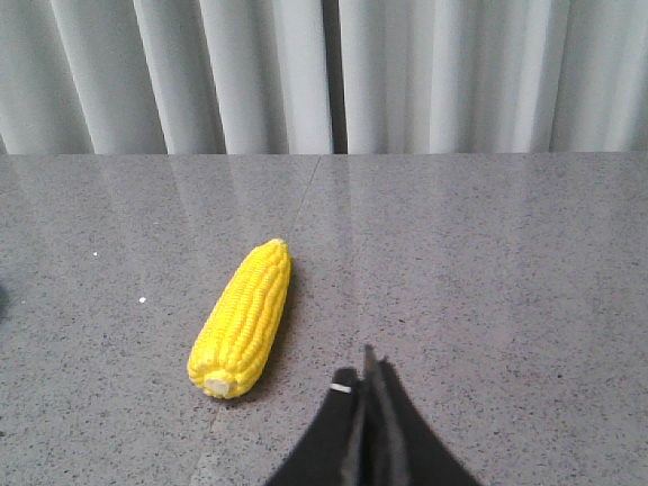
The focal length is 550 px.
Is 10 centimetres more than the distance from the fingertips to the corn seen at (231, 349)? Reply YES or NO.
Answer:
NO.
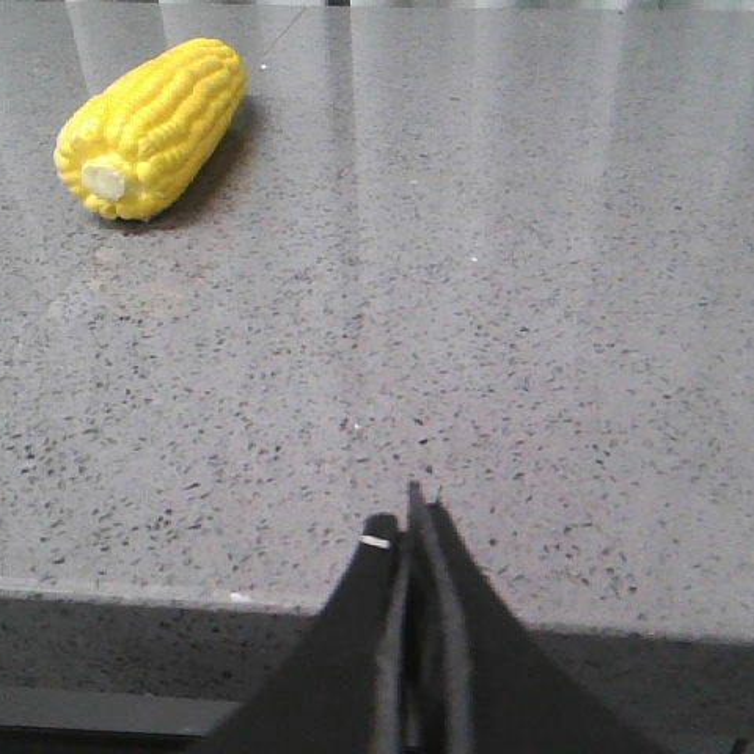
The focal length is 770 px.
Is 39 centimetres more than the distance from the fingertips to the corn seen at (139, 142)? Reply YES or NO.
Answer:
YES.
